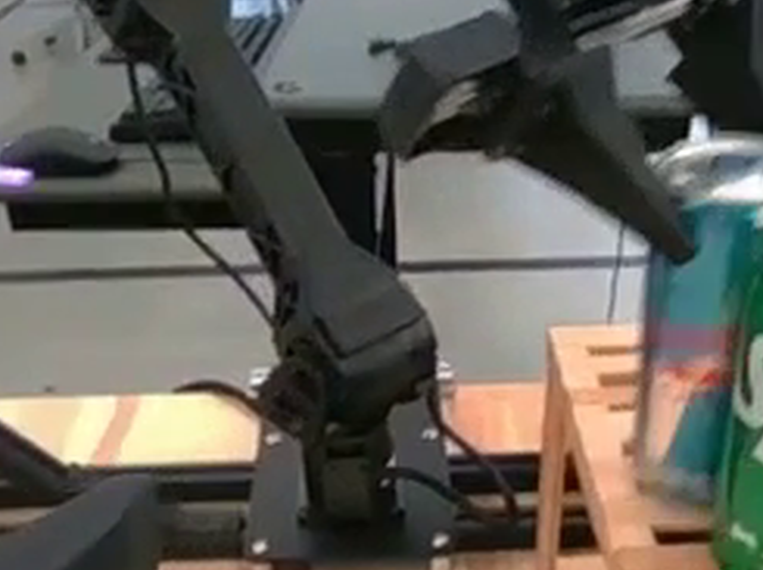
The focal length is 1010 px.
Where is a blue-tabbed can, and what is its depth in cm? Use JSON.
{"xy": [739, 175], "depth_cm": 33.8}
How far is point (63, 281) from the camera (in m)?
2.698
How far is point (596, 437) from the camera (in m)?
0.435
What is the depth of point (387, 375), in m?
0.556
